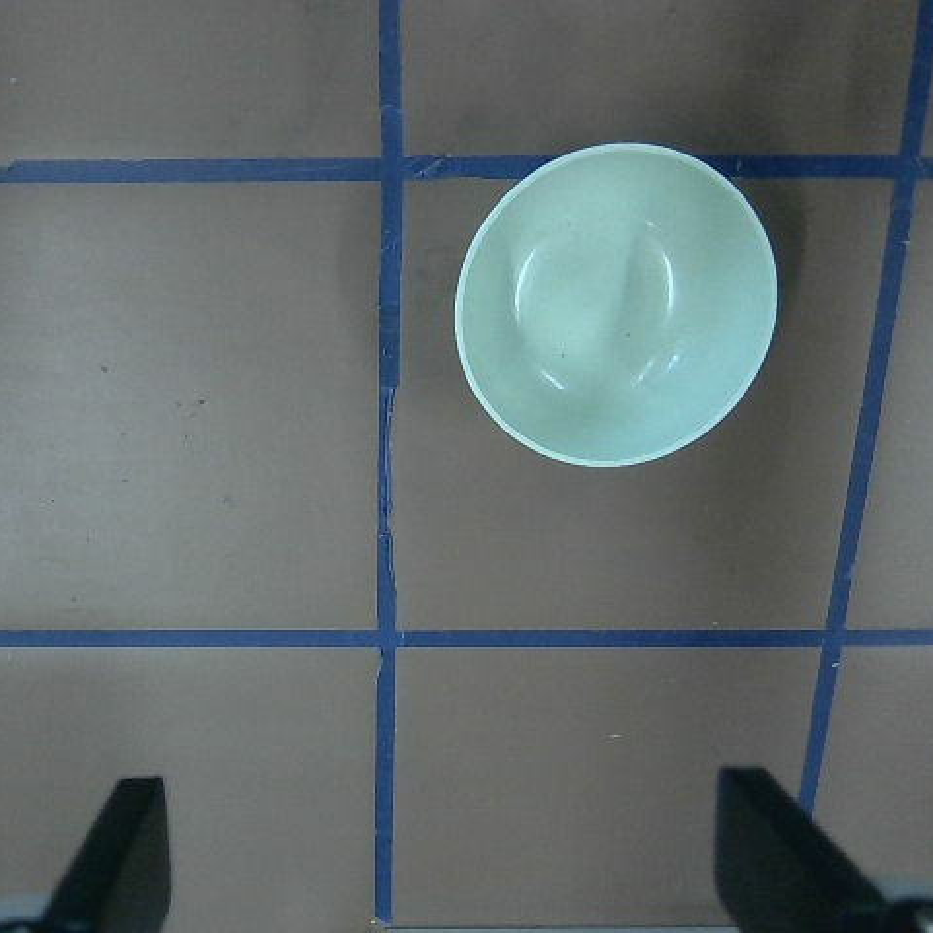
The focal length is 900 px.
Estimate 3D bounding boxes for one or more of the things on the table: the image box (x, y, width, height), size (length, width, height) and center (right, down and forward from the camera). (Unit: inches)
light green bowl: [455, 144, 323, 322], [5.2, 5.1, 2.1], [2.4, -2.9, 16.4] in

